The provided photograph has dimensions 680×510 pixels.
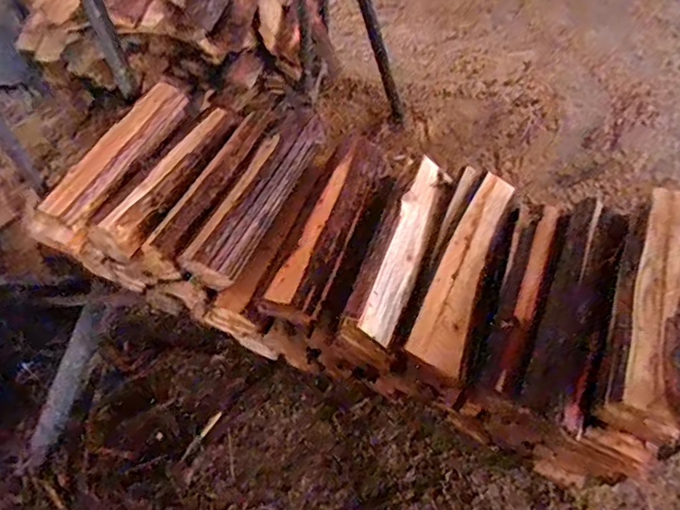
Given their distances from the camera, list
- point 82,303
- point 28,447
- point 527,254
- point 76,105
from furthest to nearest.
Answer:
point 76,105 > point 82,303 > point 28,447 > point 527,254

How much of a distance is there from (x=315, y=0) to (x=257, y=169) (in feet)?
3.521

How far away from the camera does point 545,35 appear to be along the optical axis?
2.491 meters

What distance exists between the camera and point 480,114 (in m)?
2.222

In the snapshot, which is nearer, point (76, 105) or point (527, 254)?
point (527, 254)

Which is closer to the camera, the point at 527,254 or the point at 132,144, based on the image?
the point at 527,254

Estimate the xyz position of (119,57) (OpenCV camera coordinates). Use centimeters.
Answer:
(-61.4, -54.9, 145.2)

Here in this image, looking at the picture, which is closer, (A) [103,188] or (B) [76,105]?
(A) [103,188]

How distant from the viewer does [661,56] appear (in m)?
2.369

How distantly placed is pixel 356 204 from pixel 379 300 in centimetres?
29.2

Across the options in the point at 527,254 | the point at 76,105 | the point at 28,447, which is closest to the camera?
the point at 527,254

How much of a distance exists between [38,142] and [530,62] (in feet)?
7.049

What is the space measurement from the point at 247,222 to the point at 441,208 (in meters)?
0.460

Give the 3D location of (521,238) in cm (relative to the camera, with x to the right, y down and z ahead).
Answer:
(40.4, -3.5, 119.7)

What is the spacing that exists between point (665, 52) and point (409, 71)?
109.5 centimetres

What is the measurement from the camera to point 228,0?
1750mm

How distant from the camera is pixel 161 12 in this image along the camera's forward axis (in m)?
1.710

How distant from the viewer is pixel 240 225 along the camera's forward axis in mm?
1199

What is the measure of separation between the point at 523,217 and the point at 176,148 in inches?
36.06

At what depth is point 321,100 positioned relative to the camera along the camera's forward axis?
87.64 inches

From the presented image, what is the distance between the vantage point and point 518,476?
1.342 m

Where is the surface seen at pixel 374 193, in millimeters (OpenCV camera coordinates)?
(83, -152, 1310)

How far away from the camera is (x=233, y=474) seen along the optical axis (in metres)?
1.368
